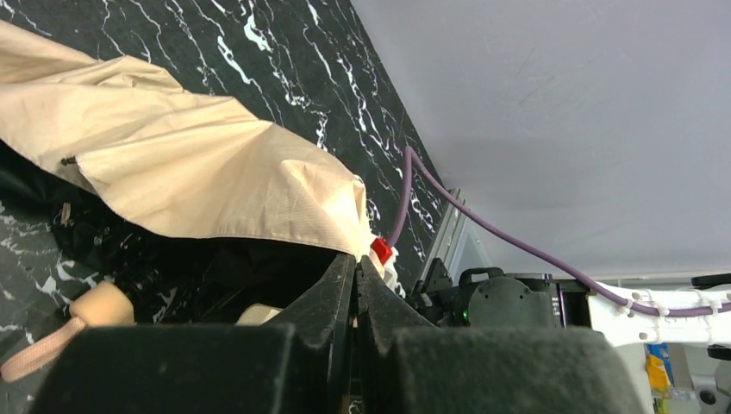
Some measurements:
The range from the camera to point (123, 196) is 0.20 m.
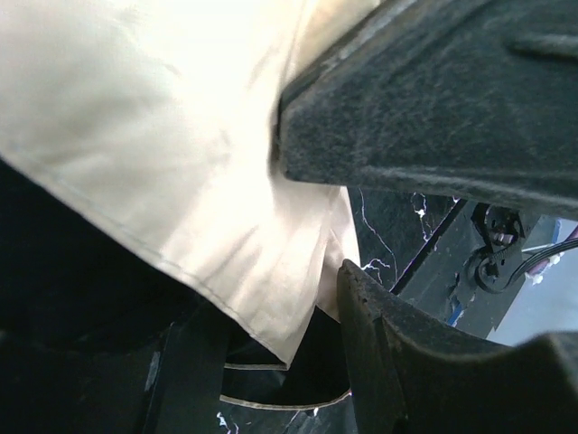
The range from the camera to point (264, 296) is 0.10 m.
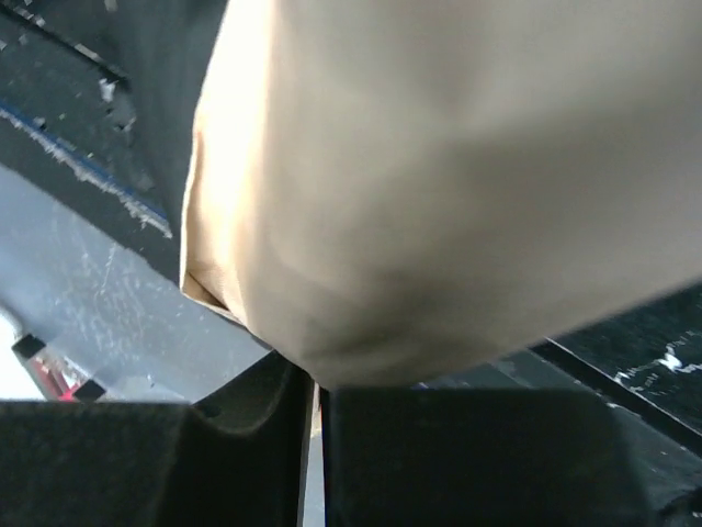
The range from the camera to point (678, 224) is 0.11 m.
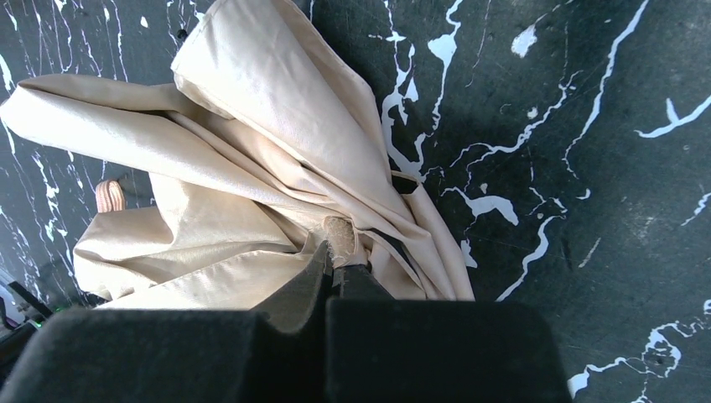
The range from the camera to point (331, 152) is 0.12 m.
